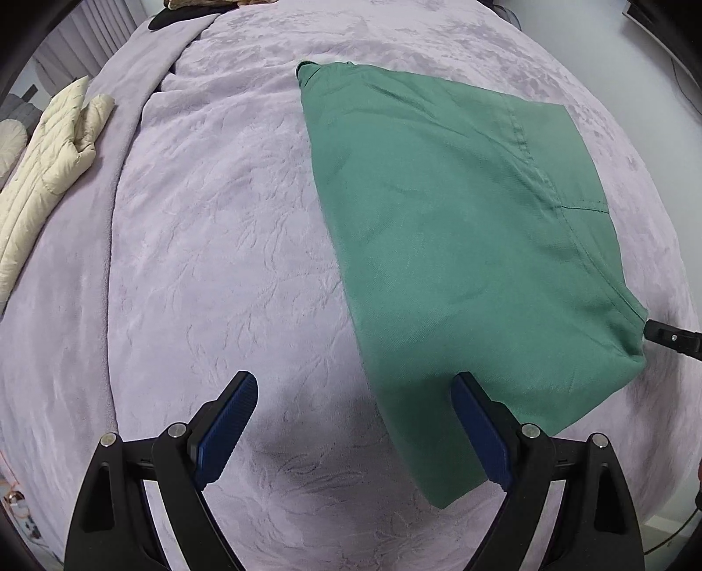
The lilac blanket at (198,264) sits 18.6 centimeters from the camera.
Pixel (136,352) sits 17.1 centimeters from the camera.
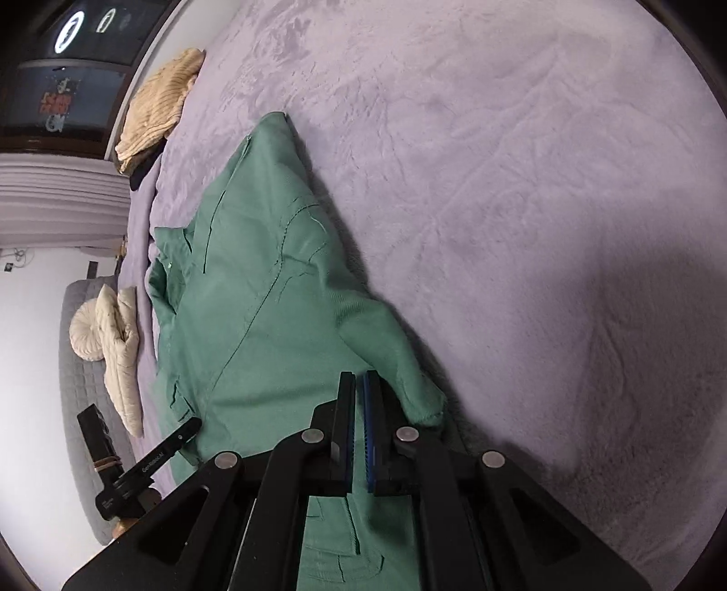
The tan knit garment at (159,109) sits 54.8 centimeters from the camera.
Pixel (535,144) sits 6.7 centimeters from the camera.
